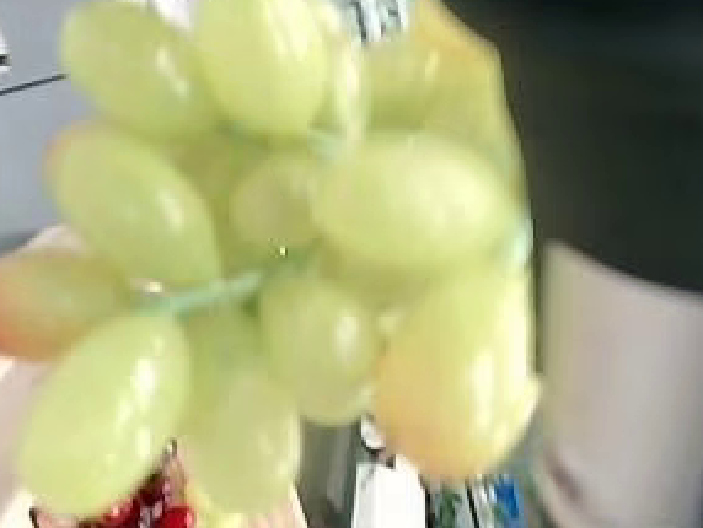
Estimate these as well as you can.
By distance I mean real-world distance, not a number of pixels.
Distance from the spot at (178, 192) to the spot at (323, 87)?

About 3 cm.

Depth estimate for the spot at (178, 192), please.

About 12 cm from the camera.

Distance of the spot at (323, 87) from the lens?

I'd say 12 cm.

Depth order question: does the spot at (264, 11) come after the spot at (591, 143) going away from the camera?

yes

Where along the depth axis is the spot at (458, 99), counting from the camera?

15 cm, roughly.

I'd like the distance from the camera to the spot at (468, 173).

Its depth is about 11 cm.

